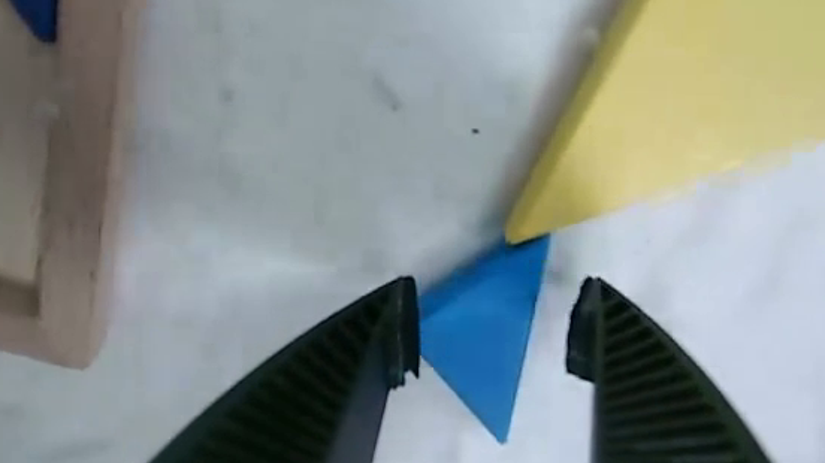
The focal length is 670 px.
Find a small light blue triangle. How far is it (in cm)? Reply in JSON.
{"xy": [481, 329], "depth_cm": 11.9}
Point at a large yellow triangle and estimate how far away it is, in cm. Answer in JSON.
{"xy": [733, 38], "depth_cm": 9.6}
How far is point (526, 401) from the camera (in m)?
0.135
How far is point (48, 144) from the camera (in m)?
0.114
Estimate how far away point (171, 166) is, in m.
0.116
